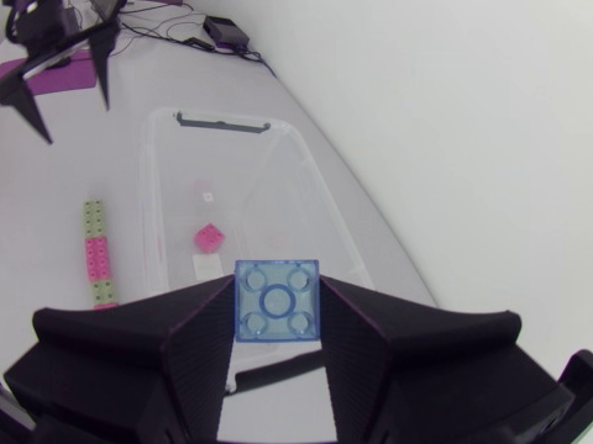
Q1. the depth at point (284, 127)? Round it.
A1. 35 centimetres.

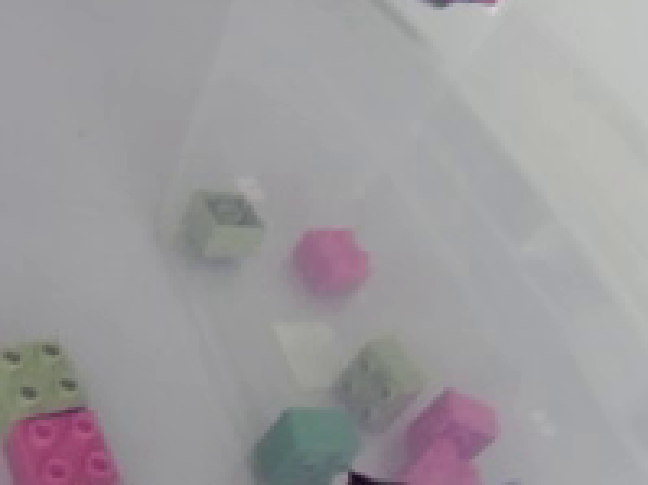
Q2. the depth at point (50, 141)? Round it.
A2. 39 centimetres.

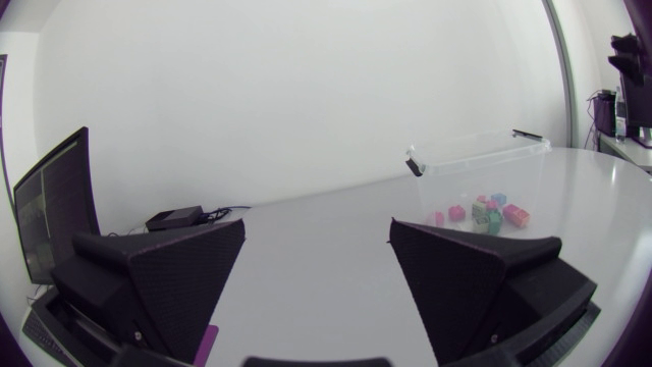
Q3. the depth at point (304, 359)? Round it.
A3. 22 centimetres.

